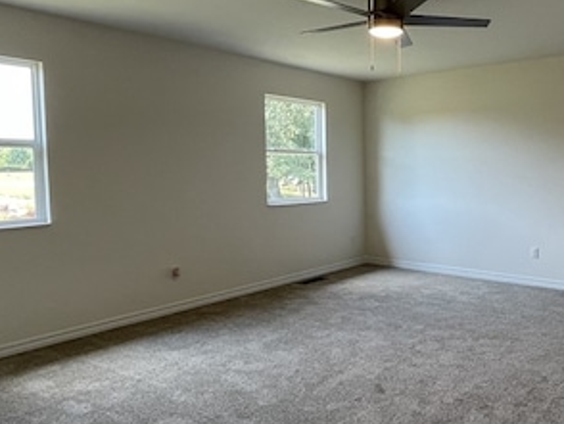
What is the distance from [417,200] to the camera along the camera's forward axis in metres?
6.12

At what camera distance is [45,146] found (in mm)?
4270

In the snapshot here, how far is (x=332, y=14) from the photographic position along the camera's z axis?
12.4ft

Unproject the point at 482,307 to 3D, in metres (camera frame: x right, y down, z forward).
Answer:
(1.83, 0.87, 4.41)

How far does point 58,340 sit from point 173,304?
3.08 feet

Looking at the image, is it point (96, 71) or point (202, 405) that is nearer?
point (202, 405)

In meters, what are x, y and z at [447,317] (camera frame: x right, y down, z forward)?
(1.43, 0.90, 4.22)

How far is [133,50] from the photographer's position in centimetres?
464

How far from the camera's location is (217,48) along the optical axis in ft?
16.8

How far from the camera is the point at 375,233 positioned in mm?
6674

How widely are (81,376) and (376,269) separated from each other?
3574mm

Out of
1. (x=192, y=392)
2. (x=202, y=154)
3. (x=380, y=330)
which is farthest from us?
(x=202, y=154)

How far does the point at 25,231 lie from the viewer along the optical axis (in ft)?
13.9

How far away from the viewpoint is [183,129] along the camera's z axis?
197 inches

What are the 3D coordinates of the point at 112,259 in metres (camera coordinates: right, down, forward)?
(-1.27, 0.37, 4.64)

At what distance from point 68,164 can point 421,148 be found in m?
3.63

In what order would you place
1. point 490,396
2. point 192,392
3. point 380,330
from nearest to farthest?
point 490,396 < point 192,392 < point 380,330

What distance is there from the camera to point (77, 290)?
14.7ft

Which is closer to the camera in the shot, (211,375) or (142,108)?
(211,375)

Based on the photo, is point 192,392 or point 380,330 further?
point 380,330

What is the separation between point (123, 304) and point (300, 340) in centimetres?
160

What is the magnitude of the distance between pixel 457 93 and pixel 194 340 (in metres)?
3.73

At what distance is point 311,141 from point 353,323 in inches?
103
